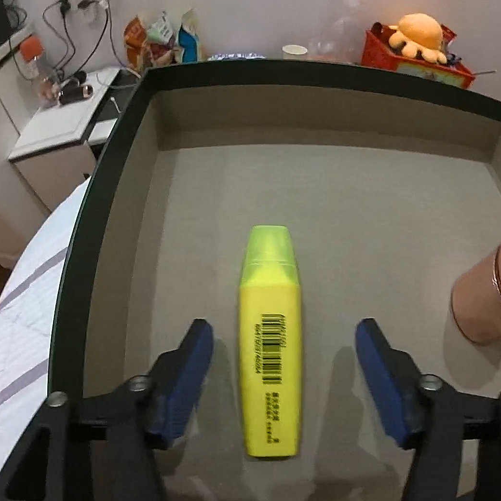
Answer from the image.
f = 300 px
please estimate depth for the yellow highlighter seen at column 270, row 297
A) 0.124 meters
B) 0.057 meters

A)

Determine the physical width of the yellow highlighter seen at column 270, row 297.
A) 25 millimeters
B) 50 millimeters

A)

